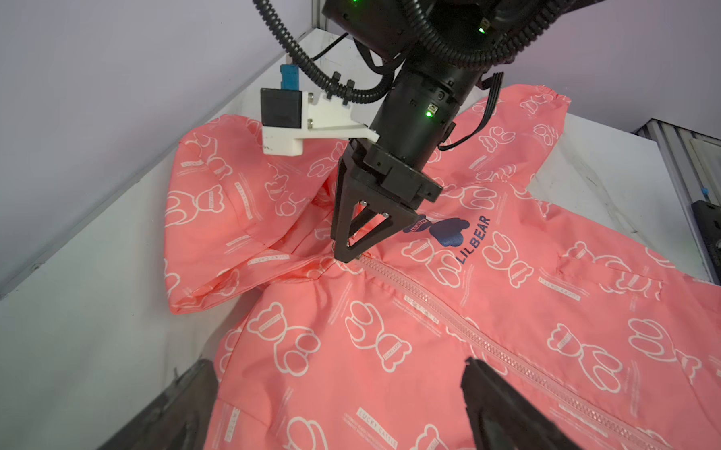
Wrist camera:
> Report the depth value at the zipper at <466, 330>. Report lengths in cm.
roughly 28.5 cm
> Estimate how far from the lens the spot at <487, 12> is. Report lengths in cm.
roughly 17.4 cm
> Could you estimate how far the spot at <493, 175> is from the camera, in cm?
roughly 38.3 cm
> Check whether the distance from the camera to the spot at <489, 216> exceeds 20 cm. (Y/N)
Y
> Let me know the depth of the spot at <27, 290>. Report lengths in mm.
roughly 248 mm
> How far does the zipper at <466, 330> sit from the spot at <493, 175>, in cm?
roughly 20.6 cm
